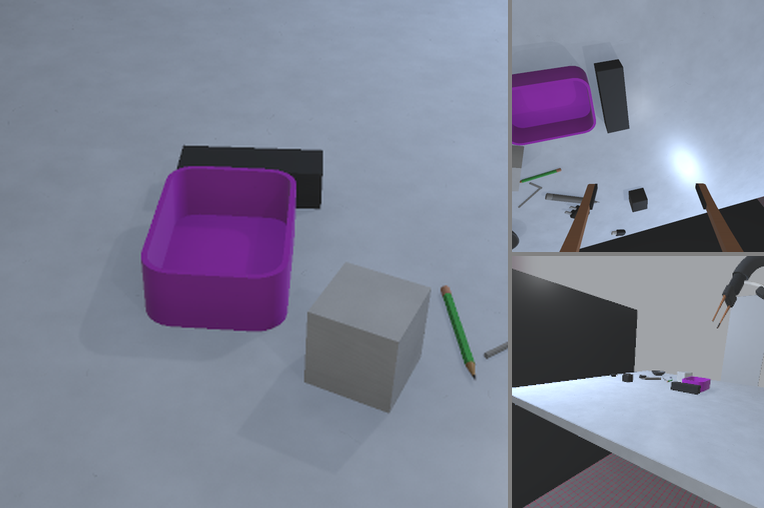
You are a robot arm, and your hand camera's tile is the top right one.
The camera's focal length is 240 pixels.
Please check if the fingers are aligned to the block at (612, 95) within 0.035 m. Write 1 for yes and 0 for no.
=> 0
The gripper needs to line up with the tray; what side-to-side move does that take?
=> Left by 0.176 m.
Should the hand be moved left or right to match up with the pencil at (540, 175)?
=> Left.
